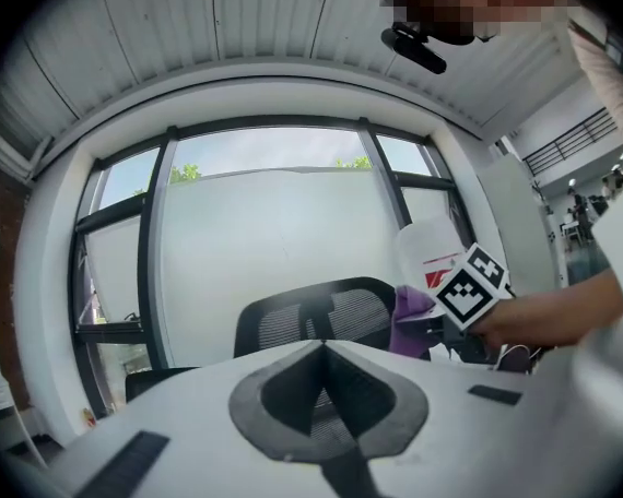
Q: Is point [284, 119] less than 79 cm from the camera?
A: no
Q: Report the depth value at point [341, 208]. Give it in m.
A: approximately 1.140 m
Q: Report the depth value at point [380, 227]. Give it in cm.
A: approximately 116.5 cm
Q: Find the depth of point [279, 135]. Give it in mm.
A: approximately 1242 mm
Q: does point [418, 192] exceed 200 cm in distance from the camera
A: no
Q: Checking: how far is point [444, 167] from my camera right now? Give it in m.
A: approximately 1.442 m
